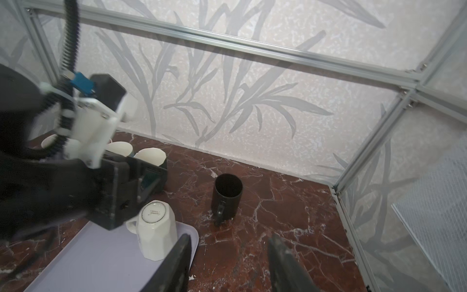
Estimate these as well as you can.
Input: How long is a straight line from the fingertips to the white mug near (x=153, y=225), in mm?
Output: 278 millimeters
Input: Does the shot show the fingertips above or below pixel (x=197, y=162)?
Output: below
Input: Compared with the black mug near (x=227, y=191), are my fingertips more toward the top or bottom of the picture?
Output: bottom
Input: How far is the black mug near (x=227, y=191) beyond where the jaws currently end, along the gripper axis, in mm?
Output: 320 millimeters
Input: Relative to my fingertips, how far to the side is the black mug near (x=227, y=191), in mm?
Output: right 5 millimeters
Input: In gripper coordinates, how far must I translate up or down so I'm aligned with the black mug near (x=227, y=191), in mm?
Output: down 242 millimeters
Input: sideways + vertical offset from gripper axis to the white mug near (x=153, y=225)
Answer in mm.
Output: left 139 millimeters, then down 181 millimeters
